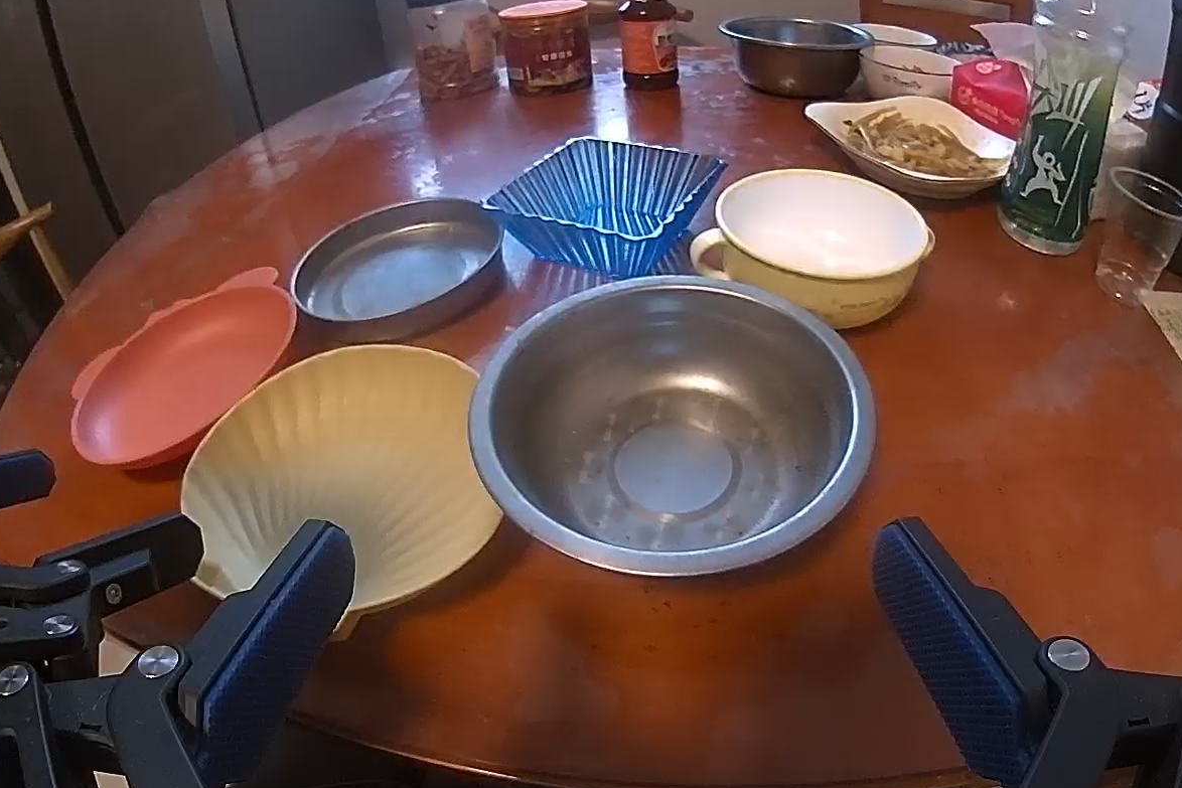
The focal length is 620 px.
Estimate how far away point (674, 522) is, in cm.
22.9
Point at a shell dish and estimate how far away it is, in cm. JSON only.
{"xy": [337, 462], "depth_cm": 25.8}
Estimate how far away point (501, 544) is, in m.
0.23
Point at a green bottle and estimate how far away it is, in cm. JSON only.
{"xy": [1058, 110], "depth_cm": 29.6}
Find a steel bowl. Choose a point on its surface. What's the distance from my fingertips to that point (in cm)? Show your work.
Where the fingertips would meet: pixel (624, 514), depth ≈ 12.9 cm
Steel bowl: pixel (669, 421), depth ≈ 26.9 cm
Forward = object depth - fingertip depth = 26.9 - 12.9 = 14.0 cm
Right of the fingertips ≈ 2.1 cm
Down from the fingertips ≈ -0.3 cm
Total distance = sqrt(forward^2 + right^2 + down^2) = sqrt(14.0^2 + 2.1^2 + (-0.3)^2) = 14.2 cm
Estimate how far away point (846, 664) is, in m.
0.18
